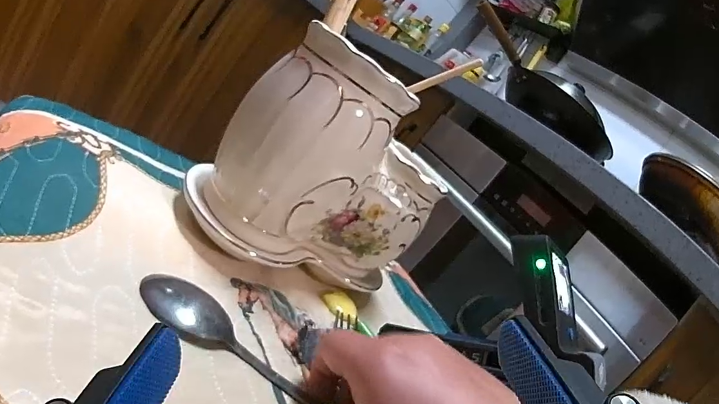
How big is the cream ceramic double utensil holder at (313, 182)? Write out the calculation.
Real span: about 13.4 cm
Opposite edges: (257, 260), (397, 80)
Span in pixels = sqrt((397 - 257)^2 + (260 - 80)^2) = 228 px
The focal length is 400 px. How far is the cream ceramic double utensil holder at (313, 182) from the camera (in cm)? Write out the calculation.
Distance = focal length * real span / span in pixels = 400 * 13.4 / 228 = 23.5 cm
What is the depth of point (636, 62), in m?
0.90
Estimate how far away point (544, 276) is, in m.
0.24
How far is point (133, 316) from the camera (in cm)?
15.6
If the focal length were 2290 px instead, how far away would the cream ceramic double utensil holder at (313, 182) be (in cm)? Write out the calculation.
Distance = focal length * real span / span in pixels = 2290 * 13.4 / 228 = 134.6 cm
